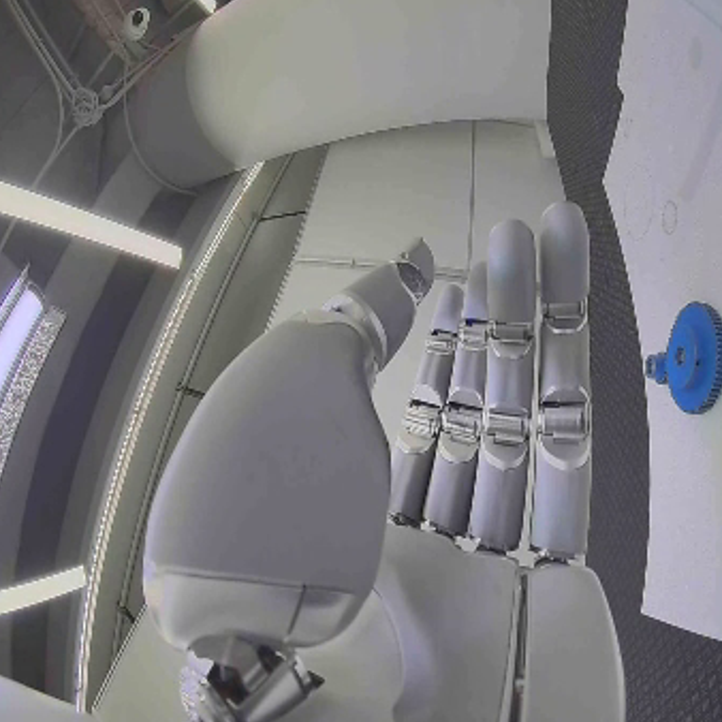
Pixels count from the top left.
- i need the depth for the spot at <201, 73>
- Looks like 3.4 ft.
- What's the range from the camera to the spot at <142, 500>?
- I'd estimate 5.2 ft.
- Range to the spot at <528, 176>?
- 4.0 ft or so.
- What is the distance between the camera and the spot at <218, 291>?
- Roughly 6.6 ft.
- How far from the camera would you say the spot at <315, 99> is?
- Looks like 3.7 ft.
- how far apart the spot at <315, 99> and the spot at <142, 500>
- Somewhere around 7.2 ft.
